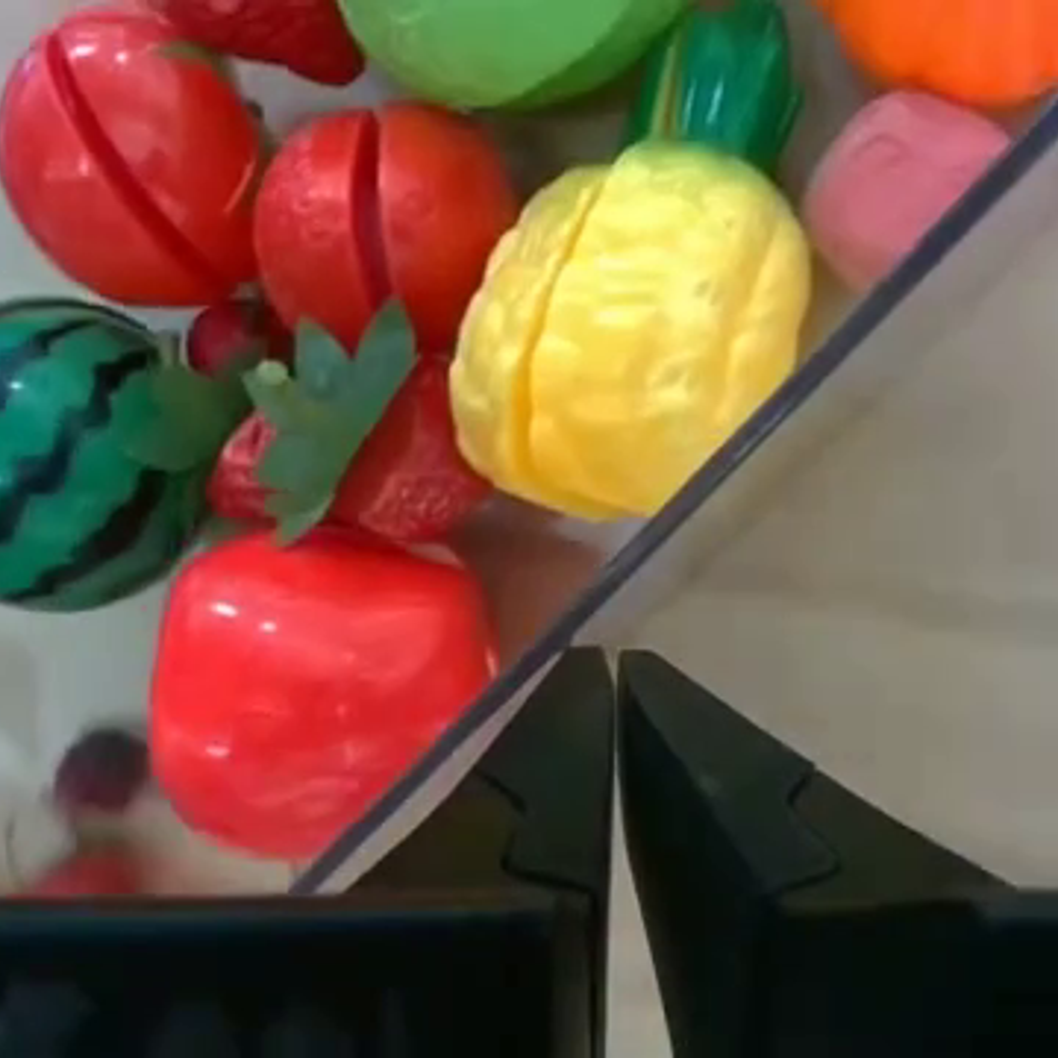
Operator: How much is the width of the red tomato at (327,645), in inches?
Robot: 2 in
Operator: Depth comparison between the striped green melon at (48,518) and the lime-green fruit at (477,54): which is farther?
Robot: the striped green melon
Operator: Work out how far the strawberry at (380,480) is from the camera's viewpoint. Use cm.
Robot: 16 cm
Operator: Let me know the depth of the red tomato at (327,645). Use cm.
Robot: 15 cm
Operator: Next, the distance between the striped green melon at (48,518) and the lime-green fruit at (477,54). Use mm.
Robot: 111 mm
